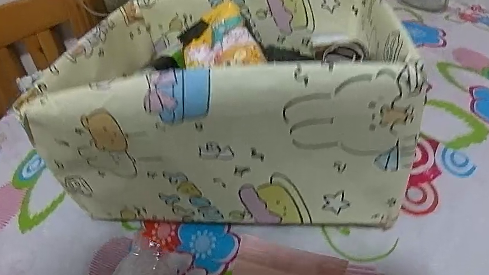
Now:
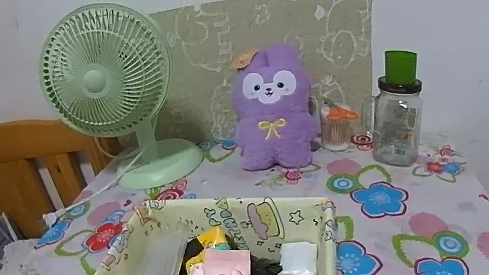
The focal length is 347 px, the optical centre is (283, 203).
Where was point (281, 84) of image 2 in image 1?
out of view
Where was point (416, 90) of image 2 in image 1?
out of view
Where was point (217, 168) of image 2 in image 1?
hidden
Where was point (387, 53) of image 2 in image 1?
out of view
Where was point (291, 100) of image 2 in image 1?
out of view
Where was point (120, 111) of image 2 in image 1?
out of view
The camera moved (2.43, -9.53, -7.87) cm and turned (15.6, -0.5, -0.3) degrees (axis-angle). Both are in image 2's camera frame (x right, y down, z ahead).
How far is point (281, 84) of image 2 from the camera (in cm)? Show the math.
In image 1: out of view, so can't triangulate
Estimated depth ≈ 55.0 cm
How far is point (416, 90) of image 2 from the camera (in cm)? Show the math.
In image 1: out of view, so can't triangulate
Estimated depth ≈ 48.3 cm
